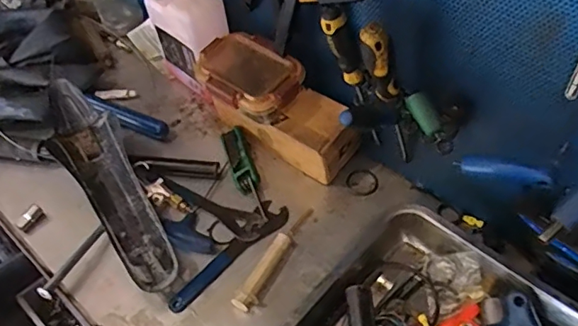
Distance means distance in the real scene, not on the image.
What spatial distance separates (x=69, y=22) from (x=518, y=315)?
2.860 ft

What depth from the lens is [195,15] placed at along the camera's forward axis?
718 mm

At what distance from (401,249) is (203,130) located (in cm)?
36.4

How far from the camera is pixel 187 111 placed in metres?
0.84

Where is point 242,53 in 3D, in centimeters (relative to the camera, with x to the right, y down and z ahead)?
(-6.4, -15.2, 72.1)

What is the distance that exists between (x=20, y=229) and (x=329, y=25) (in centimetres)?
49.2

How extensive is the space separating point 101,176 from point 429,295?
1.528 feet

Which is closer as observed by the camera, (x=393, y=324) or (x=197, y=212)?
(x=393, y=324)

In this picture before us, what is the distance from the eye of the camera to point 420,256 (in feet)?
1.98

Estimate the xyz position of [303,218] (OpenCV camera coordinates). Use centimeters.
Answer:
(2.0, 7.5, 70.2)

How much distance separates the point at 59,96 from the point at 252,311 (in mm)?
425

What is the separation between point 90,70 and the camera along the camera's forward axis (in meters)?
0.87

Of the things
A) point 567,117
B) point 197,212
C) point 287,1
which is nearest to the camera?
point 567,117

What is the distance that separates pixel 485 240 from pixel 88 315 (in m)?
0.51

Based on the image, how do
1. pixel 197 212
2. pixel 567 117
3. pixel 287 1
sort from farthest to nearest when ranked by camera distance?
pixel 197 212, pixel 287 1, pixel 567 117

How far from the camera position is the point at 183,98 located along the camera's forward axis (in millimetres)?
857

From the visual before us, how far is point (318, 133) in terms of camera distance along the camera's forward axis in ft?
2.25

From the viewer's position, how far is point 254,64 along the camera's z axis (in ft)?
2.29

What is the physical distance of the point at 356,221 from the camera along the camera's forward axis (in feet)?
2.32

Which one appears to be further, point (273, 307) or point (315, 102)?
point (315, 102)

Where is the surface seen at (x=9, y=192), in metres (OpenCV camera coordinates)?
(-0.408, 0.043, 0.758)

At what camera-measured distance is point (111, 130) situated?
745 millimetres

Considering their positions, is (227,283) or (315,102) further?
(315,102)
